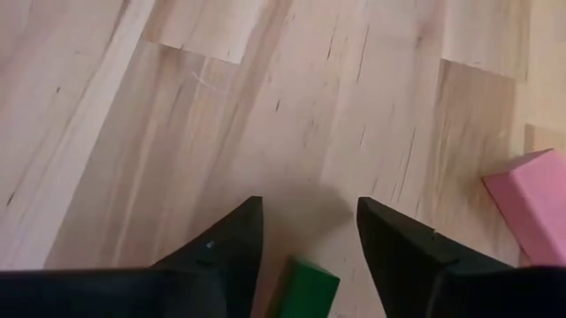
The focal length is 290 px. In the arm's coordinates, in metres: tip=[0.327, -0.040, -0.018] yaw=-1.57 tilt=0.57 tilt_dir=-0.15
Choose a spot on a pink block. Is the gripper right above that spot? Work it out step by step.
Pink block: at (531, 208)
Going straight down, the gripper lands at: (316, 207)
Error right in the image ≈ 0.071 m
Error up in the image ≈ 0.000 m
Image right, in the arm's axes = (cos(yaw), sin(yaw)) = (cos(-1.57), sin(-1.57)) = (0.001, -1.000)
Image up, in the arm's axes = (-sin(yaw), cos(yaw)) = (1.000, 0.001)
Move = error right × image right + error up × image up = 0.071 × (0.001, -1.000) + 0.000 × (1.000, 0.001) = (0.000, -0.071) m
Goal = tip + move = (0.327, -0.040) + (0.000, -0.071) = (0.327, -0.111) m
Distance to move = √(0.000² + (-0.071)²) = 0.071 m
Lined up (within 0.02 m)? 0.071 ≥ 0.02, so no
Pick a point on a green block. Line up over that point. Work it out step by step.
Green block: at (304, 287)
Going straight down, the gripper lands at: (316, 207)
Error right in the image ≈ -0.007 m
Error up in the image ≈ -0.026 m
Image right, in the arm's axes = (cos(yaw), sin(yaw)) = (cos(-1.57), sin(-1.57)) = (0.001, -1.000)
Image up, in the arm's axes = (-sin(yaw), cos(yaw)) = (1.000, 0.001)
Move = error right × image right + error up × image up = -0.007 × (0.001, -1.000) + (-0.026) × (1.000, 0.001) = (-0.026, 0.007) m
Goal = tip + move = (0.327, -0.040) + (-0.026, 0.007) = (0.301, -0.033) m
Distance to move = √((-0.026)² + 0.007²) = 0.027 m
Already lined up (within 0.02 m)? 0.027 ≥ 0.02, so no
